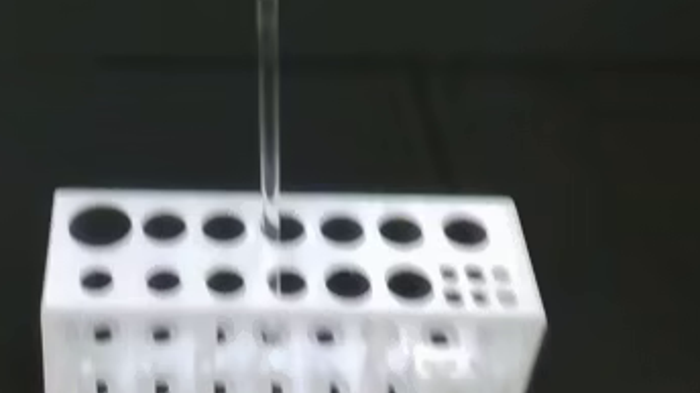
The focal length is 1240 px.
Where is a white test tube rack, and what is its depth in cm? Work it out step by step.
Pixel: (287, 349)
Opposite edges: (41, 338), (542, 341)
Span in the image = √((542 − 41)² + (341 − 338)²) = 501 px
Physical span ≈ 22.8 cm
Distance from the camera = focal length × physical span ÷ span in the image = 1240 × 22.8 ÷ 501 = 56.4 cm
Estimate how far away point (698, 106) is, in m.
0.809
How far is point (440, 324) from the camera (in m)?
0.565
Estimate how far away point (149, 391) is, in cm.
58.4
